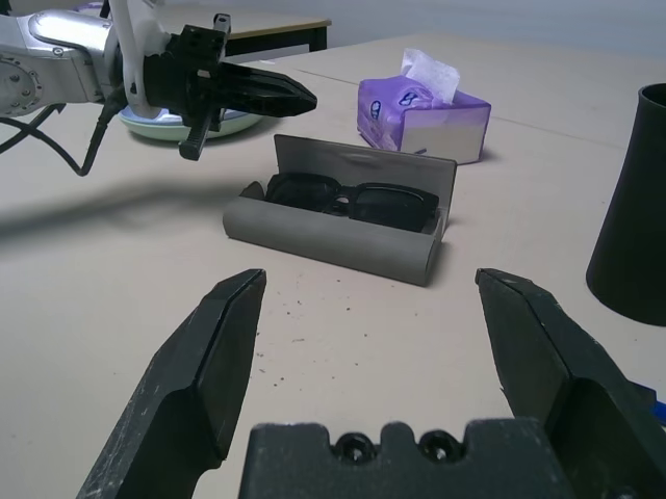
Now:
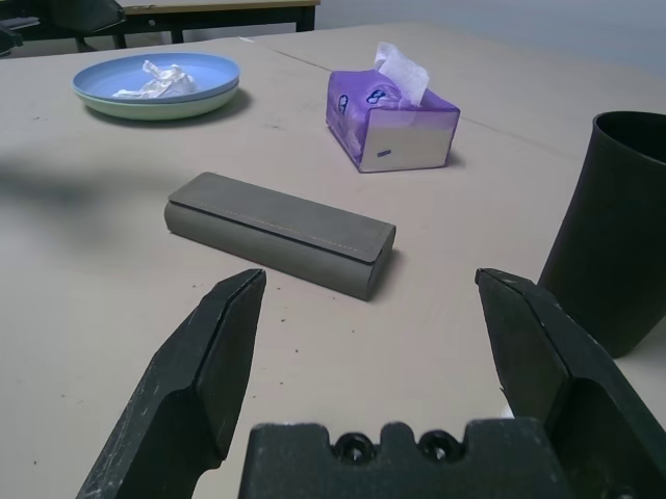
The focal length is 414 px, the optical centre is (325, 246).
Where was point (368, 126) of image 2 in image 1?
[404, 127]
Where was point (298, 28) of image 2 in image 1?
[311, 48]
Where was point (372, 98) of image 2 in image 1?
[404, 100]
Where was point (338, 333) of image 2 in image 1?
[401, 319]
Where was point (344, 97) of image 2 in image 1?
[377, 102]
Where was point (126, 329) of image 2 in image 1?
hidden
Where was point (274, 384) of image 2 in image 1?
[347, 368]
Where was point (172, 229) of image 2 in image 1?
[230, 234]
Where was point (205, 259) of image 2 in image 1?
[263, 260]
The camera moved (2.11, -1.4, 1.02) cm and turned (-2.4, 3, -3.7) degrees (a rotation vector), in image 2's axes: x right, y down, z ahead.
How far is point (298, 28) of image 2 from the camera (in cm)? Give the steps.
Same point in image 1: (311, 48)
Lens distortion: small
Corrected for the turn = (311, 48) rotated by (2.4, -3, 3.7) degrees = (302, 25)
Parallax in x = 302 − 298 = 4 px, too small to triangulate
Depth ≈ 146.5 cm
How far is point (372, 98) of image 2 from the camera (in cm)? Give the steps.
Same point in image 1: (404, 100)
Lens distortion: small
Corrected for the turn = (404, 100) rotated by (2.4, -3, 3.7) degrees = (393, 86)
Parallax in x = 393 − 372 = 21 px
Pixels from centre = 393 − 325 = 68 px
Depth = (focal length × move right − pixels from centre × move ahead) ÷ parallax = (414 × 2.11 − 68 × 1.02) ÷ 21 = (873.54 − 69.36) ÷ 21 = 804.18 ÷ 21 = 38.3 cm
